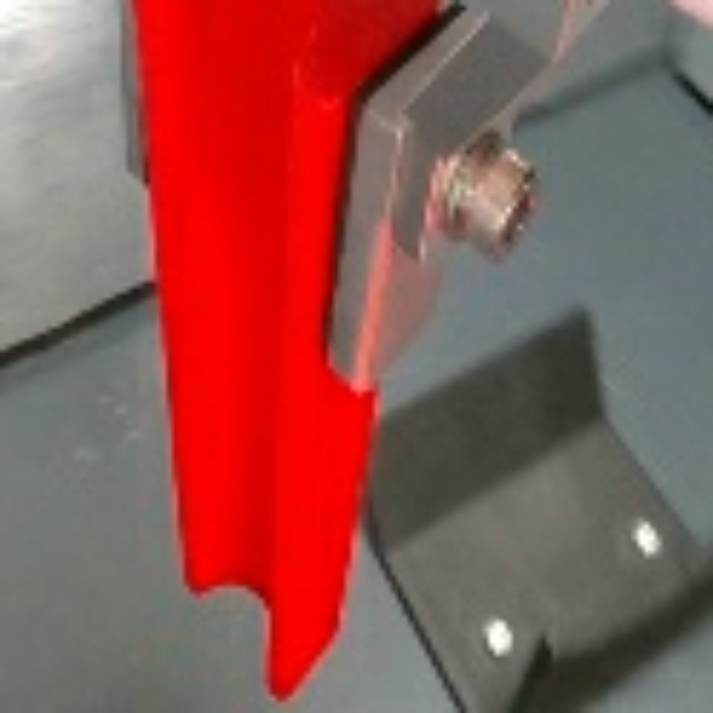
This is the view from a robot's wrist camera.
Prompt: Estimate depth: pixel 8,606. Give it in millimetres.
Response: 346

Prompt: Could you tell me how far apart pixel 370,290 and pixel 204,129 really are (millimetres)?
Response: 43

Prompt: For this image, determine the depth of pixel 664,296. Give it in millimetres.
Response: 479

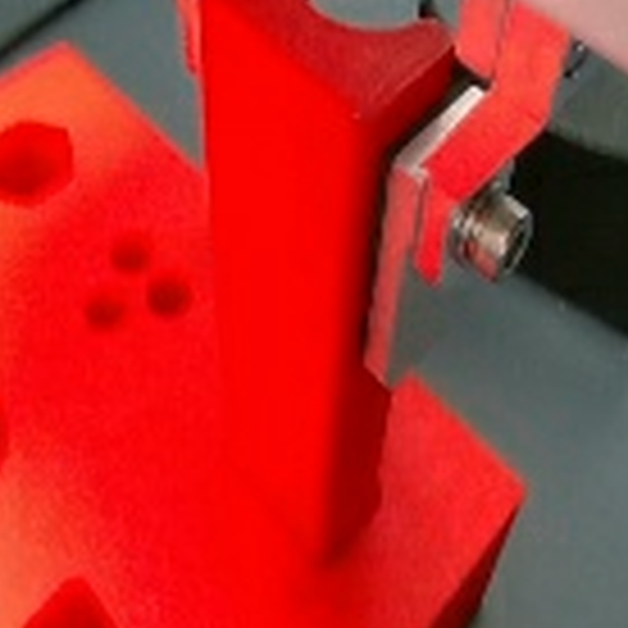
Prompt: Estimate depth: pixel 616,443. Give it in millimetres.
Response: 272

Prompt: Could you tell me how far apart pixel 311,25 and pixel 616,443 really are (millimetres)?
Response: 203

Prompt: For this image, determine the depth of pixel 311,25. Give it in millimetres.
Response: 120

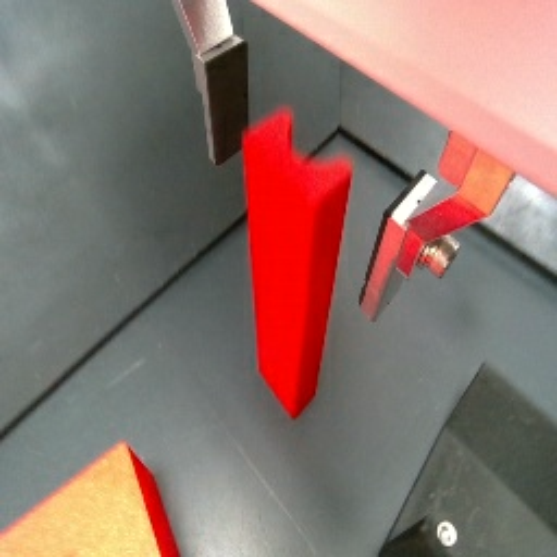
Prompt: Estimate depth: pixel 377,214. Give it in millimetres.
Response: 322

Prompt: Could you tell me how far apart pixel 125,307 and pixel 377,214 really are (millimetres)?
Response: 230

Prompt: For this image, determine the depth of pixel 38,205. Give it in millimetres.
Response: 231

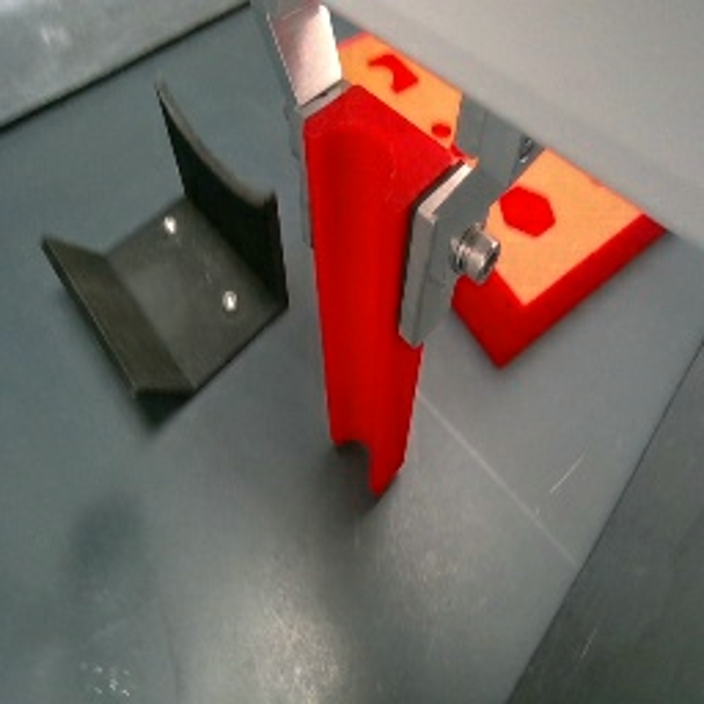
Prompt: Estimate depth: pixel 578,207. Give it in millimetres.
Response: 270

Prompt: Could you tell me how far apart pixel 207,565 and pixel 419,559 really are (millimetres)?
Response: 111

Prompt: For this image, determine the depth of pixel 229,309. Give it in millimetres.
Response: 283

